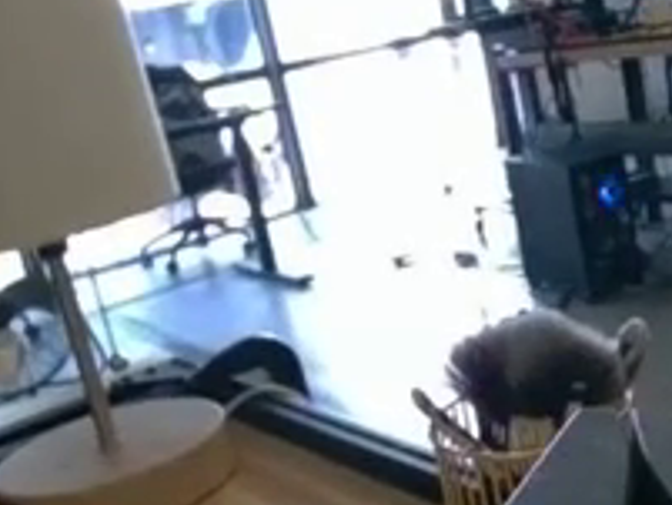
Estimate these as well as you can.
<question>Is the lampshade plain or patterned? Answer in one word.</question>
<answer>Plain</answer>
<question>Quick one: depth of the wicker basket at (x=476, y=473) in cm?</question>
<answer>39 centimetres</answer>
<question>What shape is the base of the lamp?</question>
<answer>The lamp's base is round, like a thick disc.</answer>
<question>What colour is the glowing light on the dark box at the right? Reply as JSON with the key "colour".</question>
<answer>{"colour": "blue"}</answer>
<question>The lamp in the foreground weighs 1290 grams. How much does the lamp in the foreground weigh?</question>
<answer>The lamp in the foreground weighs 1290 grams.</answer>
